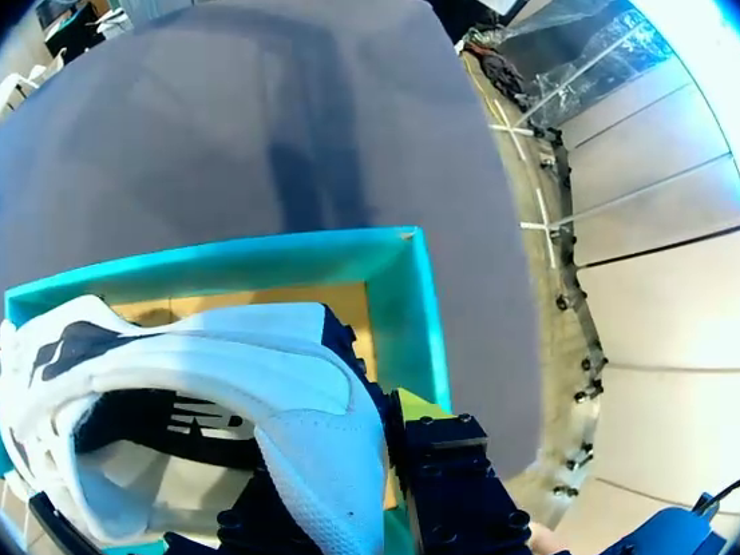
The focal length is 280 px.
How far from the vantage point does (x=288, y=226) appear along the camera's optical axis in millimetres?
288

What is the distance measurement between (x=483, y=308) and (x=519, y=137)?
5.511 ft

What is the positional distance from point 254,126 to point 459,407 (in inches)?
16.80

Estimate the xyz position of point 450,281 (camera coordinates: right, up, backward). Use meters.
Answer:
(0.094, -0.005, -0.322)

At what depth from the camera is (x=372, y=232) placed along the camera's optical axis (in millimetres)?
158

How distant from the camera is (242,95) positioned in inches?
11.66

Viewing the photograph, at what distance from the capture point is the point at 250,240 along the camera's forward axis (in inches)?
5.52

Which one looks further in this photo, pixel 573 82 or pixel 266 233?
pixel 573 82

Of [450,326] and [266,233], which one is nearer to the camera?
[266,233]

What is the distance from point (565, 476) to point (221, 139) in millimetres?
2418

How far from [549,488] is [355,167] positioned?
7.158 ft

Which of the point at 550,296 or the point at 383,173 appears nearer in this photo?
the point at 383,173

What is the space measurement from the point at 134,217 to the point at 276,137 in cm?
20.1

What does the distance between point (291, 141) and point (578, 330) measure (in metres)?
1.800

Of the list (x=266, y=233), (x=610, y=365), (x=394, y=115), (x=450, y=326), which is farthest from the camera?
(x=610, y=365)

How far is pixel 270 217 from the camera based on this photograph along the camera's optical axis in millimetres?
285

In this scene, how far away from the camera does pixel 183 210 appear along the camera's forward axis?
263 millimetres

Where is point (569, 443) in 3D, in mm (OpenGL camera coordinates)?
(1315, -1094, -1281)

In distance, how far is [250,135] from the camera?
29.2cm

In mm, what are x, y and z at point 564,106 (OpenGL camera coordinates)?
(1214, 1090, -1224)

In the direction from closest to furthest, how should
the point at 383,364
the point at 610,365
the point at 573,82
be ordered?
the point at 383,364 < the point at 573,82 < the point at 610,365

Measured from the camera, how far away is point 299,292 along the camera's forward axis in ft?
0.906

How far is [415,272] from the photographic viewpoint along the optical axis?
0.536 ft
